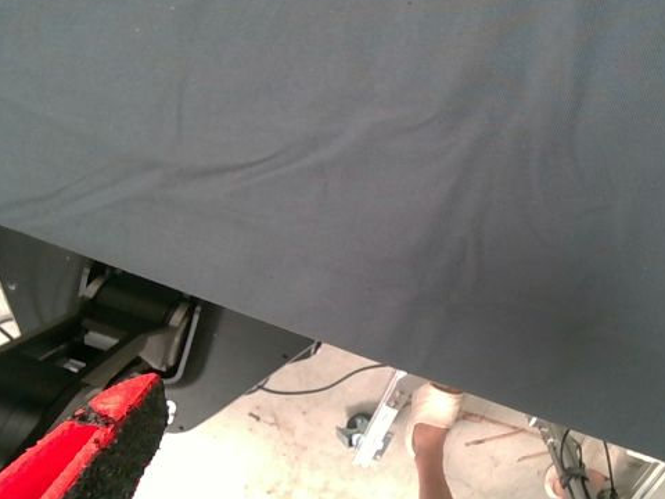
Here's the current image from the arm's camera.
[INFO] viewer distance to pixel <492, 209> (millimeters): 265
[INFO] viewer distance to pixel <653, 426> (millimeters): 301
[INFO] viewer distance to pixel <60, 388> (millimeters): 551
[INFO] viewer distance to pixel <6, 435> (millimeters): 498
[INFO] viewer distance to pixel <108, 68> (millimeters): 262
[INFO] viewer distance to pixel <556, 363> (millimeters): 294
